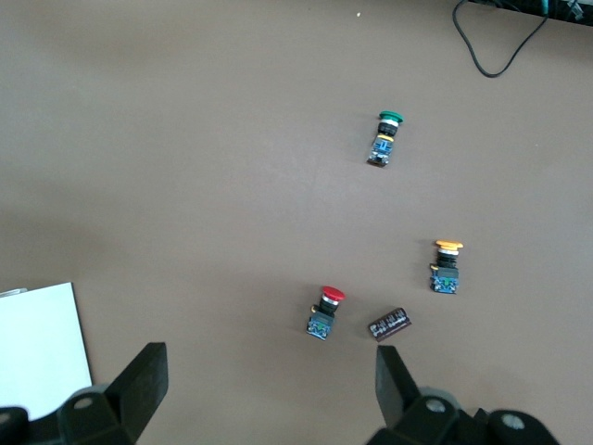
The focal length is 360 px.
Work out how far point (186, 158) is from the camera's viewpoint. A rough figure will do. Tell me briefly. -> Point (186, 158) appears at a camera distance of 60cm.
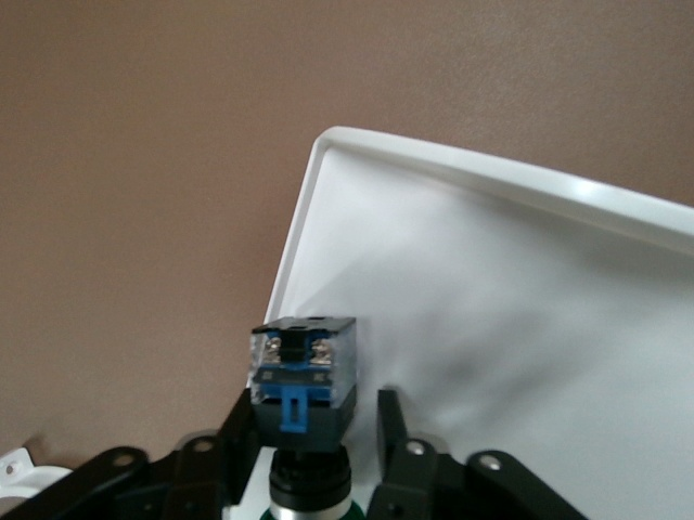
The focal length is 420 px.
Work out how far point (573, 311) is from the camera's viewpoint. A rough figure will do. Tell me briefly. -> Point (573, 311) appears at a camera distance of 16cm.
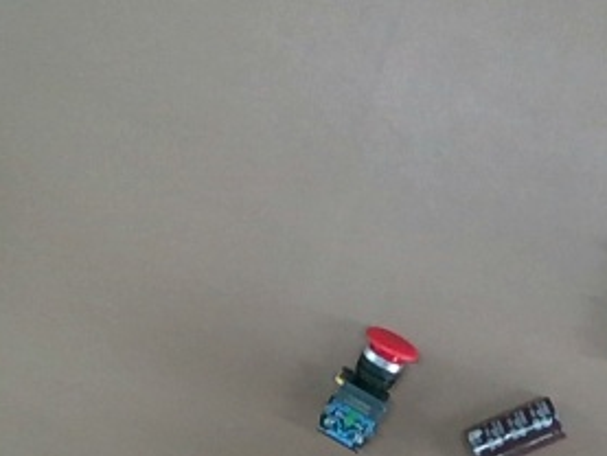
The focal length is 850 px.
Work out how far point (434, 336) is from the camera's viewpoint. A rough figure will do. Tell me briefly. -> Point (434, 336) appears at a camera distance of 58cm.
